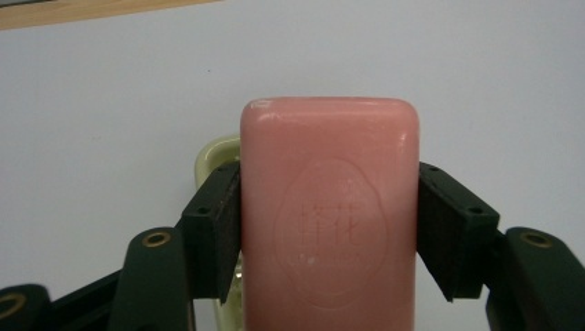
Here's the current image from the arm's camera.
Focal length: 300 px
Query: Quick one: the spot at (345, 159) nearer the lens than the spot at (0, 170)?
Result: yep
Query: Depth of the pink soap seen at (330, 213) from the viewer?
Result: Roughly 3.1 inches from the viewpoint.
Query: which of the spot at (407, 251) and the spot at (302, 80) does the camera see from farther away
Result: The spot at (302, 80) lies farther out.
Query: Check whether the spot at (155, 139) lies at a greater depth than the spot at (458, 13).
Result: nope
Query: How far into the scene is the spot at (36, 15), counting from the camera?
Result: It's about 10.6 inches away.
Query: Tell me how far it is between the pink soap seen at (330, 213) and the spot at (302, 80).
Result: I get 7.3 inches.
